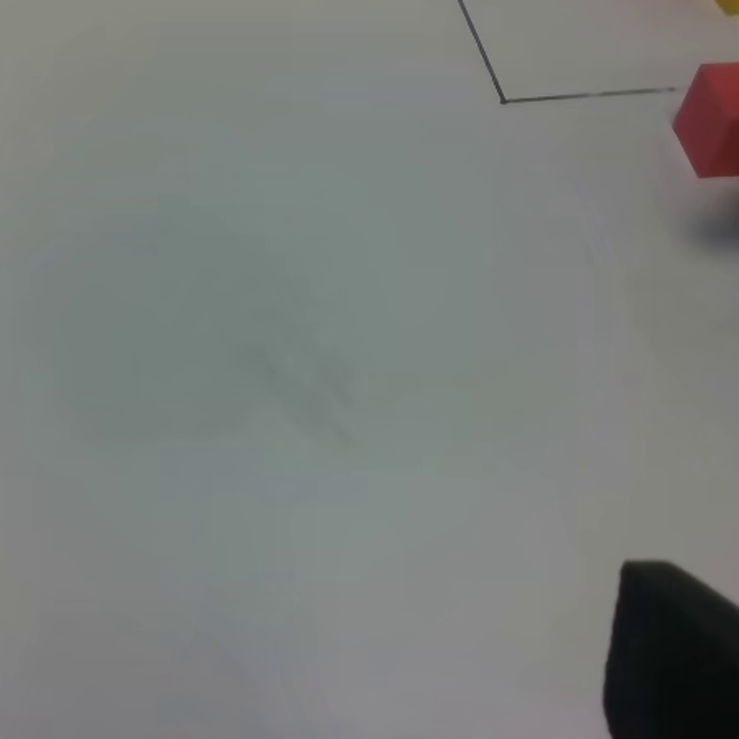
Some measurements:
How much left-right adjustment before the fingers are lined up with the unframed red cube located at (726, 97) in cm? Round it.

right 22

